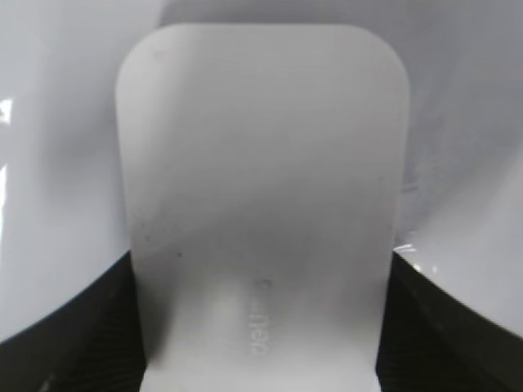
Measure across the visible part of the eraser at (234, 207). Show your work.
True size ≈ 6.1 cm
Edges: (127, 207), (395, 207)
Apparent size = 395 − 127 = 268 px
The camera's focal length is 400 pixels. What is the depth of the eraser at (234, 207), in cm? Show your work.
Depth = focal length × true size ÷ apparent size = 400 × 6.1 ÷ 268 = 9.1 cm
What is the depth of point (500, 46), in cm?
12.6
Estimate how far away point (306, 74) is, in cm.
8.2
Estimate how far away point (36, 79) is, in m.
0.131
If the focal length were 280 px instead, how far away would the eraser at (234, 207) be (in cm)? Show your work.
Depth = focal length × true size ÷ apparent size = 280 × 6.1 ÷ 268 = 6.4 cm
